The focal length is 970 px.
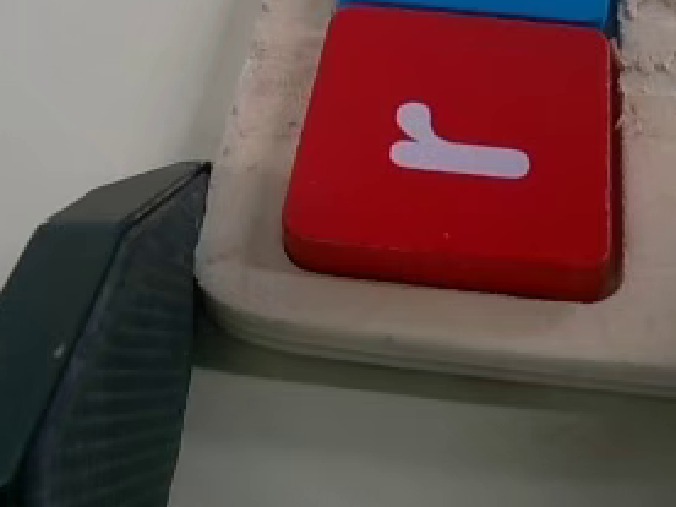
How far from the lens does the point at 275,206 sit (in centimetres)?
10.0

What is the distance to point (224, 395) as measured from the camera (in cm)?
10.2

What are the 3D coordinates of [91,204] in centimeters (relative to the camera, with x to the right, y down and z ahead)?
(-2.1, -0.4, 8.5)

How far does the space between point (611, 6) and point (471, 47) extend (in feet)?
0.07

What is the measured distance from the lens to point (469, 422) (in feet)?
0.32

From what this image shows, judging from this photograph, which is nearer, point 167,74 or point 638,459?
point 638,459

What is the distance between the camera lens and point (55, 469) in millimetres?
64

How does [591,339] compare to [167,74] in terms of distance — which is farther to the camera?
[167,74]

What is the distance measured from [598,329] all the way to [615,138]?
2.3 cm

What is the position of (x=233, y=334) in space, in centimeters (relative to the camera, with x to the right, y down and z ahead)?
(-1.0, 0.8, 9.9)

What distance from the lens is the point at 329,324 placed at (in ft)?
0.30

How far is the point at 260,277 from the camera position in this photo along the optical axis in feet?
0.31

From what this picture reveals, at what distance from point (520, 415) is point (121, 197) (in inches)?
1.75

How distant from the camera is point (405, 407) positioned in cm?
9.9

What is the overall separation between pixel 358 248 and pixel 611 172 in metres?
0.03

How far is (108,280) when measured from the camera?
0.07m

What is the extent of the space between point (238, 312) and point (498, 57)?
1.50 inches

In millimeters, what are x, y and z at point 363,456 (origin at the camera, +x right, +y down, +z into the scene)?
(3, 20, 97)

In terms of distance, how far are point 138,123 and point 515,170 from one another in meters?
0.05

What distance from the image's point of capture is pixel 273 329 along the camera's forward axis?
9.4 centimetres

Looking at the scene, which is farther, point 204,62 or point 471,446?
point 204,62
